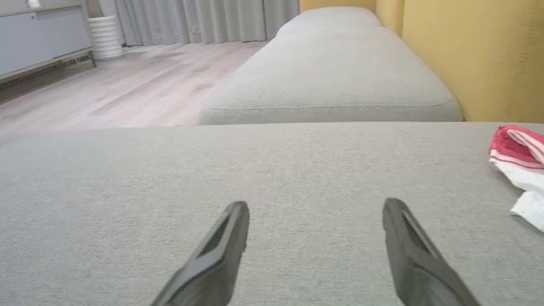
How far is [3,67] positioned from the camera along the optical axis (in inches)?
93.45

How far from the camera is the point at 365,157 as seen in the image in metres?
0.35

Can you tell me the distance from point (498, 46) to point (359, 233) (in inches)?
20.59

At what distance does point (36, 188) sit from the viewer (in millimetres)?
365

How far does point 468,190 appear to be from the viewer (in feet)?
0.91

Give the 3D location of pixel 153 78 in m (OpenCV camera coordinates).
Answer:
(-0.874, -0.548, 2.647)

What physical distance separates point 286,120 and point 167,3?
12.577 ft

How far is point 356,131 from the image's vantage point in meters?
0.43

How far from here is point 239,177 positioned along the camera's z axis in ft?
1.10

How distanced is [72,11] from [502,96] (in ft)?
10.77

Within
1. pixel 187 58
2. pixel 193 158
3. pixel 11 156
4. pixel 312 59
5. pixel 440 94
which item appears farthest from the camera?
pixel 187 58

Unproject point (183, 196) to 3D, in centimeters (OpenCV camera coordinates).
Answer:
(-8.1, 4.1, 31.6)

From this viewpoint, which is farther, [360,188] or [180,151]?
[180,151]

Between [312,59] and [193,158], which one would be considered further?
[312,59]

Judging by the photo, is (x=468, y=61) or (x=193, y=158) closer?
(x=193, y=158)

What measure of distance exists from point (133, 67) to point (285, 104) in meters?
2.71

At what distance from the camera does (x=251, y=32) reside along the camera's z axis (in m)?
3.97

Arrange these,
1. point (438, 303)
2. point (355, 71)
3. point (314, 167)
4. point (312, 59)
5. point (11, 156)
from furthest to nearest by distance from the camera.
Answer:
point (312, 59), point (355, 71), point (11, 156), point (314, 167), point (438, 303)

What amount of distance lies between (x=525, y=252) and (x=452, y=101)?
1.723 feet

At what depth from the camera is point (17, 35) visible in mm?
2457

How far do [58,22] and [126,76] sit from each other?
66.2 centimetres

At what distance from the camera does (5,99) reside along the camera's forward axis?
244.2cm

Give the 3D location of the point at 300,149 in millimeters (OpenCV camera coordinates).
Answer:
(33, -4, 383)
